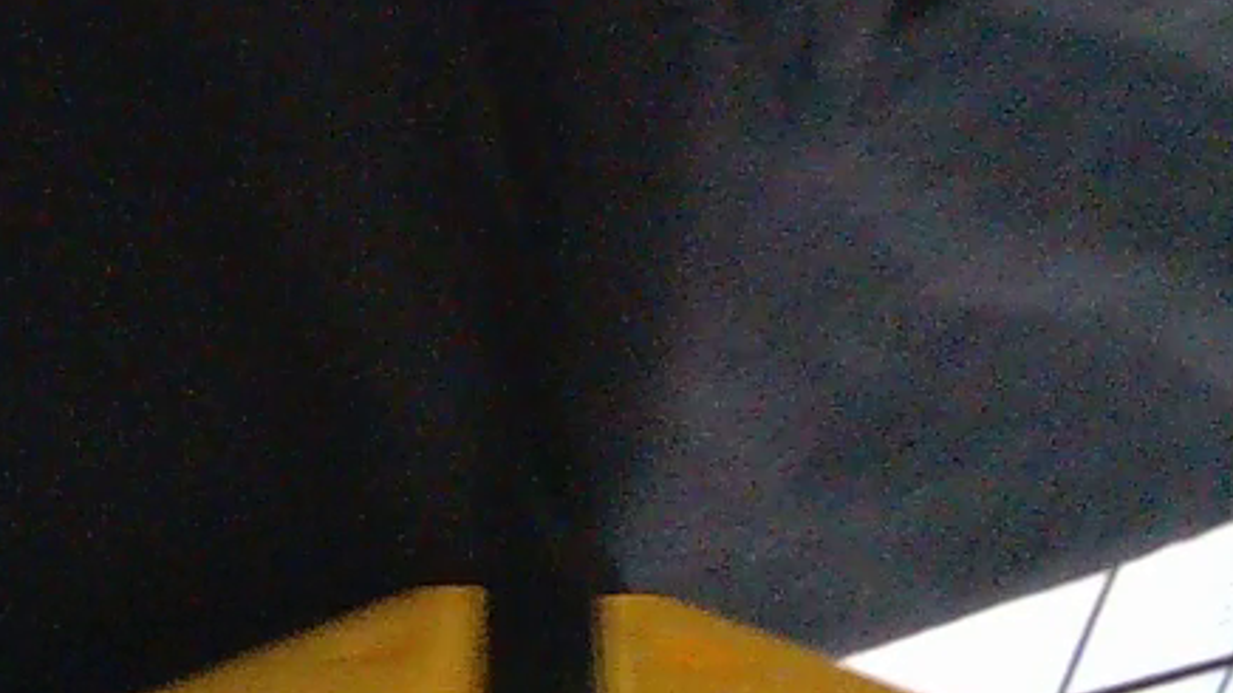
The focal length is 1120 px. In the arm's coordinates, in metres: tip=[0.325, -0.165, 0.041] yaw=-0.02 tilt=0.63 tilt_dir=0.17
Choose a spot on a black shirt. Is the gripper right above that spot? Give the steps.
Black shirt: pixel (473, 63)
Where the gripper would land: (392, 506)
Error right in the picture ~ 0.011 m
Error up in the picture ~ 0.044 m
Picture right, in the arm's axes = (cos(yaw), sin(yaw)) = (cos(-0.02), sin(-0.02)) = (1.000, -0.020)
Picture up, in the arm's axes = (-sin(yaw), cos(yaw)) = (0.020, 1.000)
Move = error right * picture right + error up * picture up = 0.011 * (1.000, -0.020) + 0.044 * (0.020, 1.000) = (0.012, 0.044) m
Goal = tip + move = (0.325, -0.165) + (0.012, 0.044) = (0.337, -0.121) m
Distance to move = sqrt(0.012**2 + 0.044**2) = 0.046 m
Lined up (within 0.02 m)? 0.046 >= 0.02, so no
